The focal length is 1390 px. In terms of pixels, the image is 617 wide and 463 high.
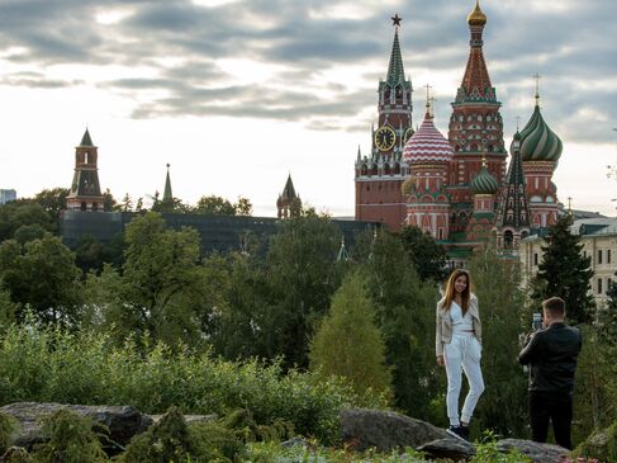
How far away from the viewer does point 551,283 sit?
2291 inches

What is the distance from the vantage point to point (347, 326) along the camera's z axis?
41640mm

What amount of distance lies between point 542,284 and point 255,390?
120 feet

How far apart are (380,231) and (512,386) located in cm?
1282

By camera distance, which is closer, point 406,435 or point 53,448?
point 53,448

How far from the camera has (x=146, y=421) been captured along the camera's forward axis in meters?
13.8

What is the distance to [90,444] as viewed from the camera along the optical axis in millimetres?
10306

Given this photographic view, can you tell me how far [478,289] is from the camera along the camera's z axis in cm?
5208

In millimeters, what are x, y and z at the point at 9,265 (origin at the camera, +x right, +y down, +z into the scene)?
(-12352, 1414, 57709)

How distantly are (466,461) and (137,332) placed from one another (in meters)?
36.1

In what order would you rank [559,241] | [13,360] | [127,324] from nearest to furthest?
1. [13,360]
2. [127,324]
3. [559,241]

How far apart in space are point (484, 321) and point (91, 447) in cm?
3895

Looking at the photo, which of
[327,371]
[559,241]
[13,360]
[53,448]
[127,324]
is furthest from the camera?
[559,241]

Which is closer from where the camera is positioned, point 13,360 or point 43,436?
point 43,436

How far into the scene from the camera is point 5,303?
49.1 m

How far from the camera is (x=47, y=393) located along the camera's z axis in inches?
755

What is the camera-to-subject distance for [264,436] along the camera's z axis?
13.1 metres

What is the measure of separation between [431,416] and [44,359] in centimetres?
2756

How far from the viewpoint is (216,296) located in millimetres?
54098

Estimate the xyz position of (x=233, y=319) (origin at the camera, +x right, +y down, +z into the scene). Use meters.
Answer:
(-2.67, 3.12, 49.73)

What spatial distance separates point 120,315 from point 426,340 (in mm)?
11083

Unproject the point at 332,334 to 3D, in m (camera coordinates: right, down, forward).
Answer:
(0.73, 3.10, 41.96)

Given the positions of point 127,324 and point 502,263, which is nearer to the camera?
point 127,324
